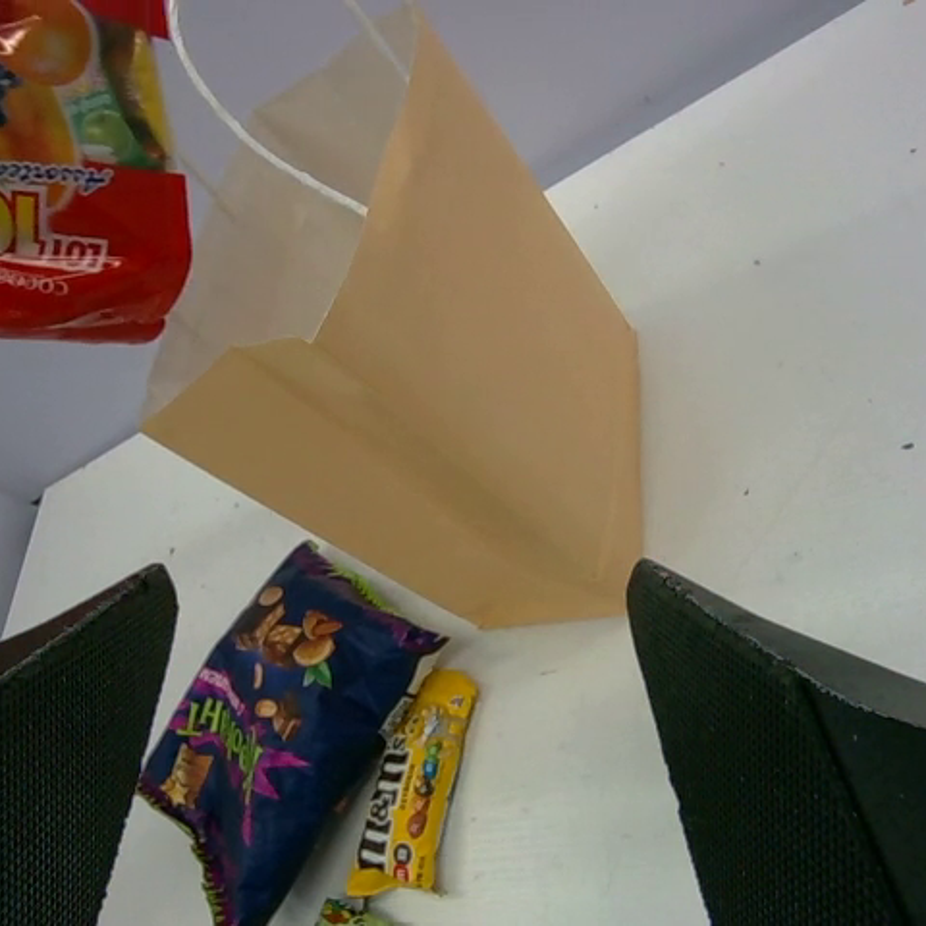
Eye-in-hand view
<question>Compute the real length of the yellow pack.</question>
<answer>12.8 cm</answer>
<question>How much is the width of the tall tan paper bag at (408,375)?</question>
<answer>28.3 cm</answer>
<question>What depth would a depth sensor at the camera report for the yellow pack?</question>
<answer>45.2 cm</answer>
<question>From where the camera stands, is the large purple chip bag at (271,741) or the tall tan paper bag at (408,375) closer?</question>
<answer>the tall tan paper bag</answer>
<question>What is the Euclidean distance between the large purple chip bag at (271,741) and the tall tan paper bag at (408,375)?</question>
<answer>27.6 cm</answer>
